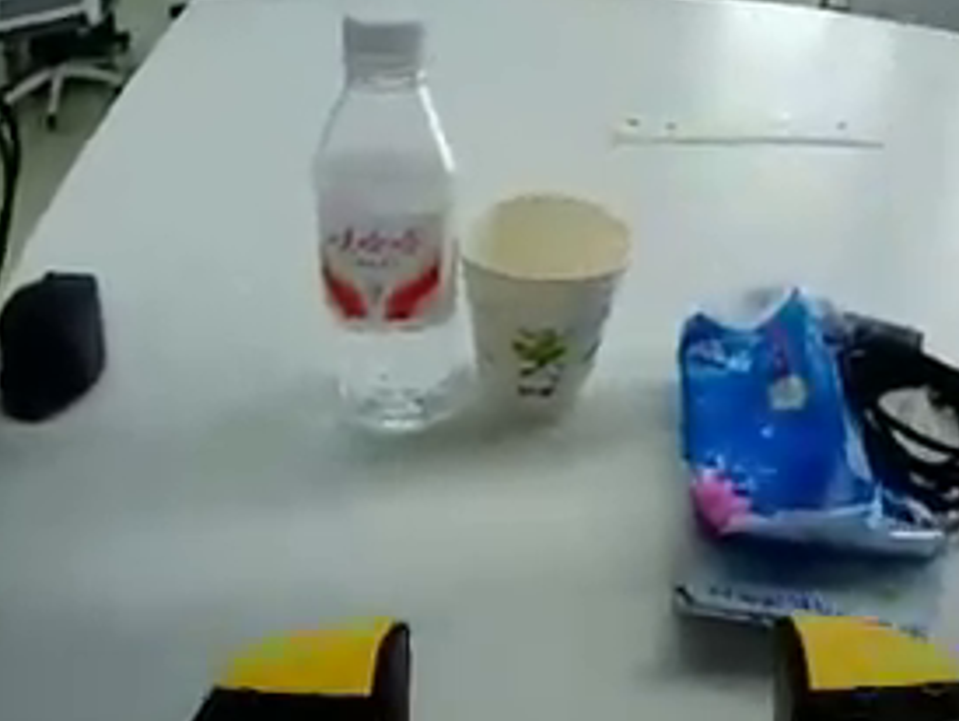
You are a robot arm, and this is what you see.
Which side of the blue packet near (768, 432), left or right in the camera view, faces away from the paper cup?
Right.
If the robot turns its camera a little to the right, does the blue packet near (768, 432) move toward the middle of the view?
Yes.
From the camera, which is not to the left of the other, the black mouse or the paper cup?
The paper cup.
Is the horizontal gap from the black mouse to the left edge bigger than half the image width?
No.
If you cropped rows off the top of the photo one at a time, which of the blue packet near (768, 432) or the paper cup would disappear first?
The paper cup.
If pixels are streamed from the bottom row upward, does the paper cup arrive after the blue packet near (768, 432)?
Yes.
